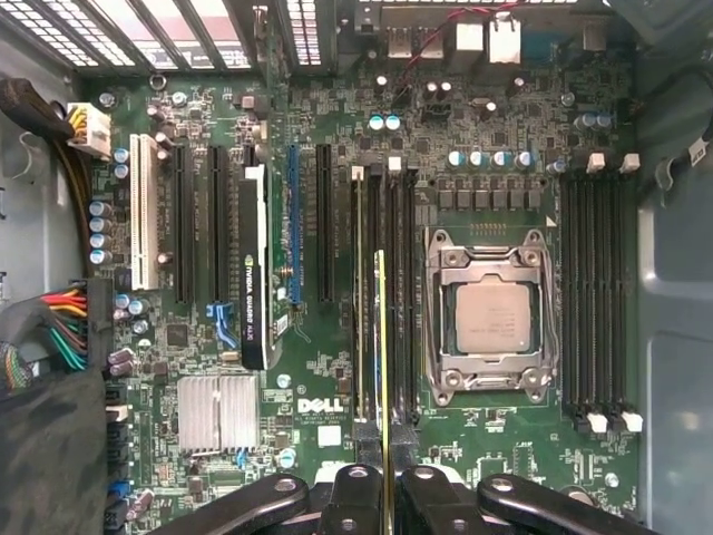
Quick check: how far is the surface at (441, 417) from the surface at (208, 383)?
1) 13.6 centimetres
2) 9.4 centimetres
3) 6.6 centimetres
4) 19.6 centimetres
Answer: 1
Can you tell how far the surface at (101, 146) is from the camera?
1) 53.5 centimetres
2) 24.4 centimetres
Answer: 2
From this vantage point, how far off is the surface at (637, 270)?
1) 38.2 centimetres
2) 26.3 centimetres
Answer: 2
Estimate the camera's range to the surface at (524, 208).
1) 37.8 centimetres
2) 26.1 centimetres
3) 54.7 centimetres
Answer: 2
